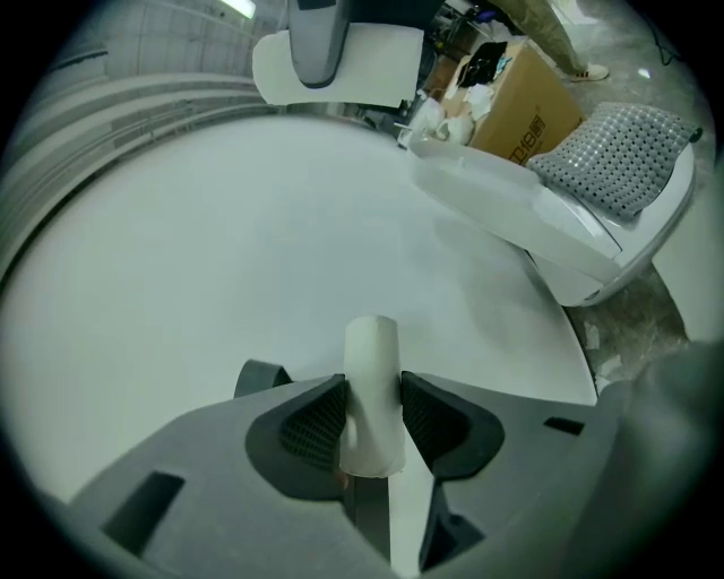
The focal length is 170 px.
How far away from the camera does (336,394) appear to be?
0.313 feet

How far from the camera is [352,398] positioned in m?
0.106

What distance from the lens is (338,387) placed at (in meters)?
0.098

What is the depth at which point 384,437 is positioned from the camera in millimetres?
99

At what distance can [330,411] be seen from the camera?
90mm

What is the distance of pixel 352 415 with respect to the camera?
0.104m

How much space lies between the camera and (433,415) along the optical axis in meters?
0.072

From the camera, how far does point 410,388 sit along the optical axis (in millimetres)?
98

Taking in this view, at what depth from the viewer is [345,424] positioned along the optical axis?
0.344ft
